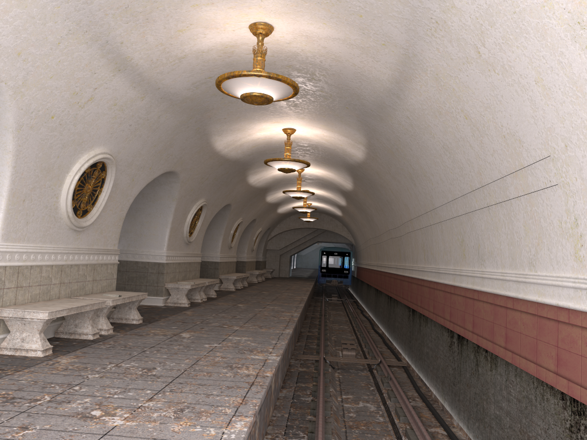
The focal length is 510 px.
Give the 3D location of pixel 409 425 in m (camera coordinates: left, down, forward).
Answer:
(-1.63, 2.91, 7.17)

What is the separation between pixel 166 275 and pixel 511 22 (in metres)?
9.62

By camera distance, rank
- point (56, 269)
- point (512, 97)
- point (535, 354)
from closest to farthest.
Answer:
point (512, 97) < point (535, 354) < point (56, 269)

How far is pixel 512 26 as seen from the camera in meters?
3.73

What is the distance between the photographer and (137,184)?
8.97 metres

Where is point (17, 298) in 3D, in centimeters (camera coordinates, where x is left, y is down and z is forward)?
(329, 93, 605)

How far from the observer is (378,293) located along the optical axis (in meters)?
19.1

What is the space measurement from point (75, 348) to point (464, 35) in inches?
217

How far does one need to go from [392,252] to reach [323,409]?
7716 mm

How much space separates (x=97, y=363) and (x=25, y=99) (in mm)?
2875

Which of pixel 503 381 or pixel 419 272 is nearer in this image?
pixel 503 381

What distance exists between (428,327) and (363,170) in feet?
14.0

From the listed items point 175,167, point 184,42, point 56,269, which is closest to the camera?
point 184,42

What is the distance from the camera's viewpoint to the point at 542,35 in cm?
349

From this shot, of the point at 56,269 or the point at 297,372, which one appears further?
the point at 297,372

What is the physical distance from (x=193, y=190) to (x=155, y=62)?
5823 millimetres

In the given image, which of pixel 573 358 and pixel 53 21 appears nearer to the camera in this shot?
pixel 573 358

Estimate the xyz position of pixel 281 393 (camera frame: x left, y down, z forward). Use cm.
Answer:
(20, 290, 852)

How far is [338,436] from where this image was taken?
679cm

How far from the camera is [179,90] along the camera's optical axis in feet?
24.6

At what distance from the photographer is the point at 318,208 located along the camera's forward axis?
27319 mm

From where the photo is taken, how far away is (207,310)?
434 inches

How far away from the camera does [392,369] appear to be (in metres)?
11.0
